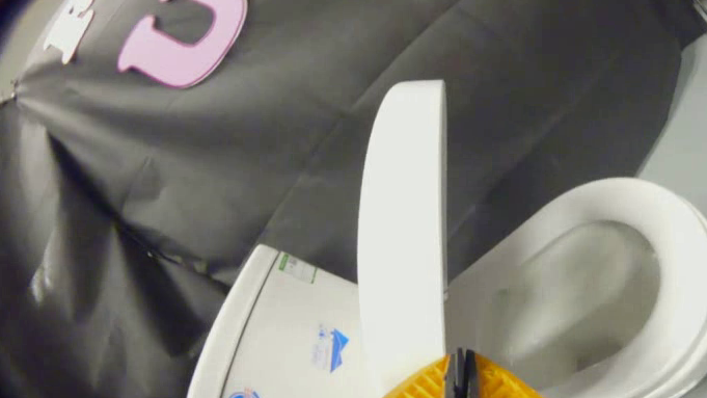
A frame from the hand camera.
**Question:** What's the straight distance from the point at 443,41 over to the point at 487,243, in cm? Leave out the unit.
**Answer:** 51.6

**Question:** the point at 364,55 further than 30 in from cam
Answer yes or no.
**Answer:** no

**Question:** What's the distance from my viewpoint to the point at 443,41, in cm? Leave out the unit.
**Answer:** 57.0

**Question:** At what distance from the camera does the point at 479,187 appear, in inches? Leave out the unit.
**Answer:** 26.7

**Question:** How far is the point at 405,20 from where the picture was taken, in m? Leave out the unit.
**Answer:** 0.562

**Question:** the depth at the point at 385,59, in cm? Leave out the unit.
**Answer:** 59.6

